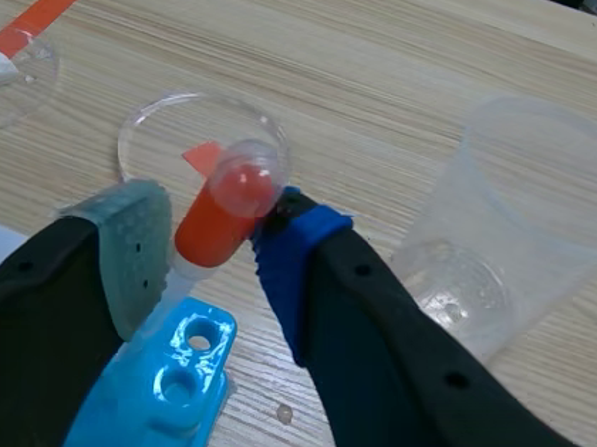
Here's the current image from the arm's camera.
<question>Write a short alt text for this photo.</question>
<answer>Close-up of a gripper holding a small red-orange and clear item over a table of clear plastic labware.</answer>
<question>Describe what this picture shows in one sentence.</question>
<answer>A black gripper with teal and blue finger pads holds a small clear object with a red-orange part above a wooden-look table with clear dishes, a clear cup and a blue piece with holes.</answer>
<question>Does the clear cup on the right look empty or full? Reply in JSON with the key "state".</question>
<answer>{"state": "empty"}</answer>
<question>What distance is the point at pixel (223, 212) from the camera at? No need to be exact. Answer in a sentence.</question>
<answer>From the lens, the point at pixel (223, 212) is about 10 centimetres away.</answer>
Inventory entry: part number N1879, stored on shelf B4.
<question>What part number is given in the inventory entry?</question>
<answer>The part number is N1879.</answer>
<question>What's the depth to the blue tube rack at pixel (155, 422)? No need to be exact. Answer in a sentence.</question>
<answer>The blue tube rack at pixel (155, 422) appears at a camera distance of 14 centimetres.</answer>
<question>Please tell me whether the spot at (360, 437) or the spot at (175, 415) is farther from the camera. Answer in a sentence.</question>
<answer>Of the spot at (360, 437) and the spot at (175, 415), the more remote from the camera is the spot at (175, 415).</answer>
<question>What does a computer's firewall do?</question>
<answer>A firewall monitors network traffic and blocks connections that its rules don't allow.</answer>
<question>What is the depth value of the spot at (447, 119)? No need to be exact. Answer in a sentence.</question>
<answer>From the lens, the spot at (447, 119) is about 35 centimetres away.</answer>
